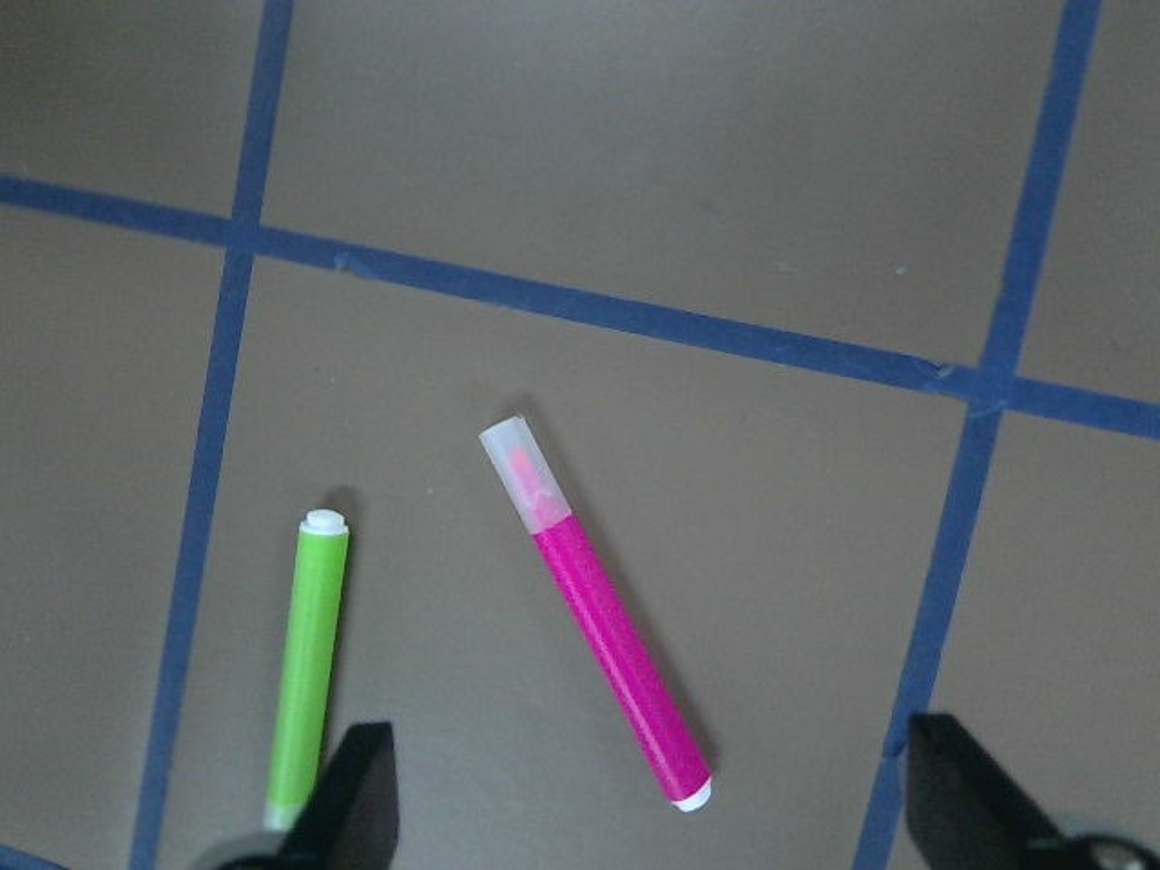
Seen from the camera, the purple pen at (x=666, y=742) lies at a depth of 0.25 m.
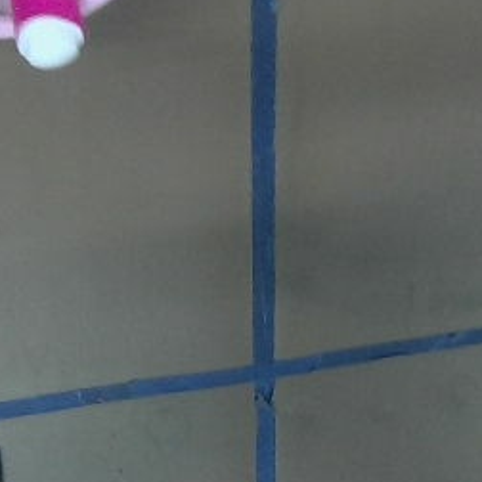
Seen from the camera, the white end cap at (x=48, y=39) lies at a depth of 0.20 m.
